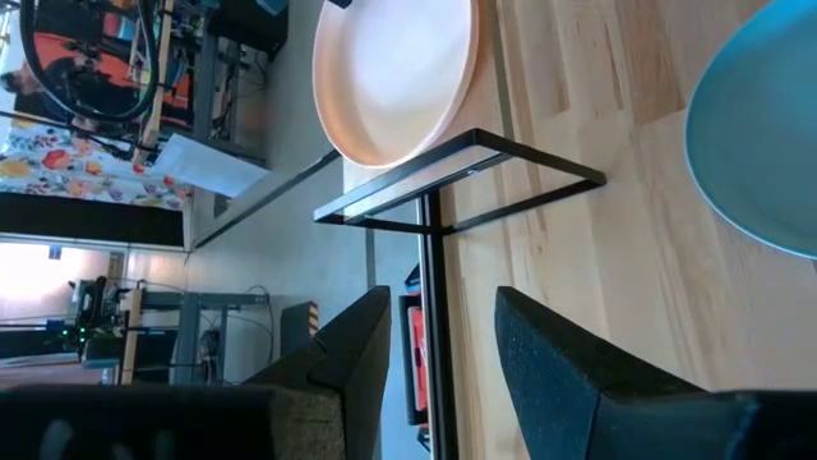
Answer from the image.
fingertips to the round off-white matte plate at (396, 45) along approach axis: 30 cm
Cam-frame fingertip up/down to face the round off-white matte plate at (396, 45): up
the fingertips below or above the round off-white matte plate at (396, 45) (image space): below
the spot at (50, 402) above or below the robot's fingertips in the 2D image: below
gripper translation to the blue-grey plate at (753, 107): 23 cm right; 4 cm up; 20 cm forward
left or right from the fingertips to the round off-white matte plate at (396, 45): left
